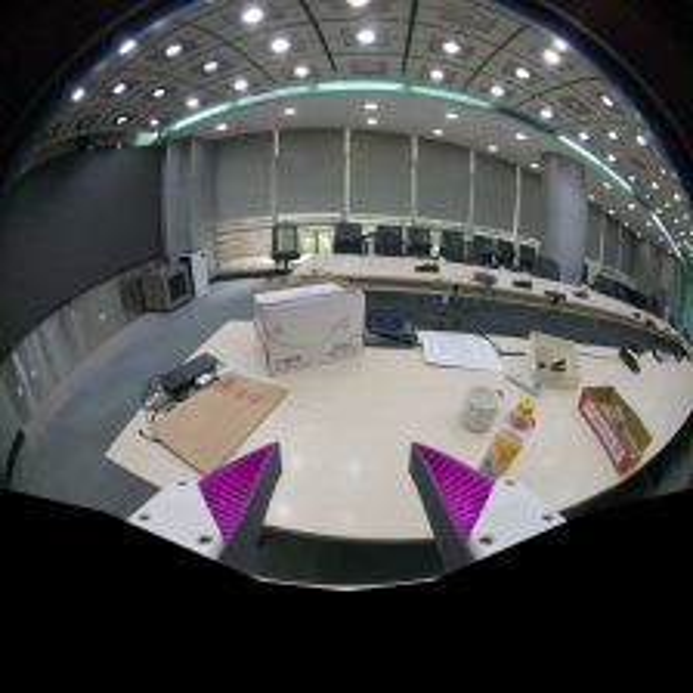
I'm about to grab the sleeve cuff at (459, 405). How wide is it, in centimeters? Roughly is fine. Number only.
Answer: not found
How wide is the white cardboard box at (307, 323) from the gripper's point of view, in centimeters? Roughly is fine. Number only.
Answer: 32
